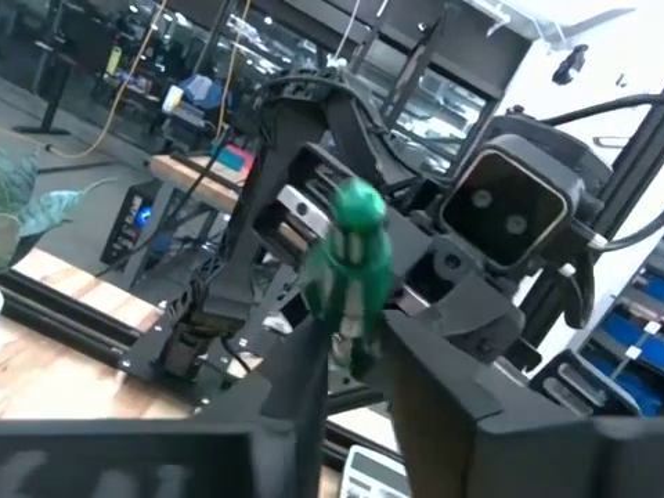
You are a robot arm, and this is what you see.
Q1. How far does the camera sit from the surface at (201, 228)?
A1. The depth is 293.6 cm.

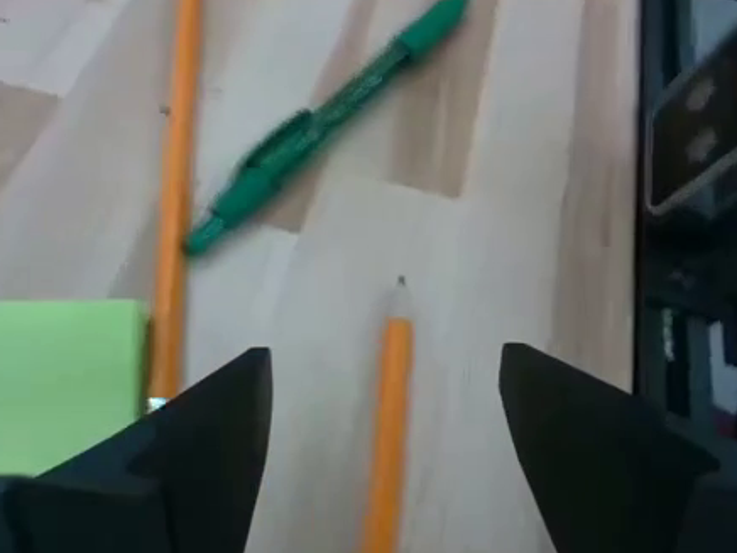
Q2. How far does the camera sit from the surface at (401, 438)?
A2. The depth is 13.6 cm.

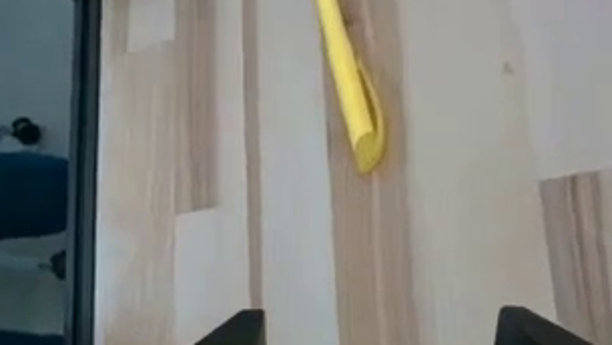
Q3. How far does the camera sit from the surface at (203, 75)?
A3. The depth is 34.7 cm.

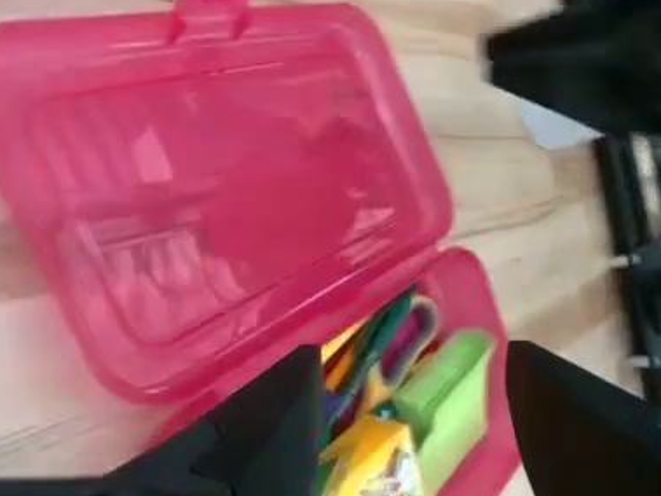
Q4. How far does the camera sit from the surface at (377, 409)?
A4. The depth is 28.2 cm.

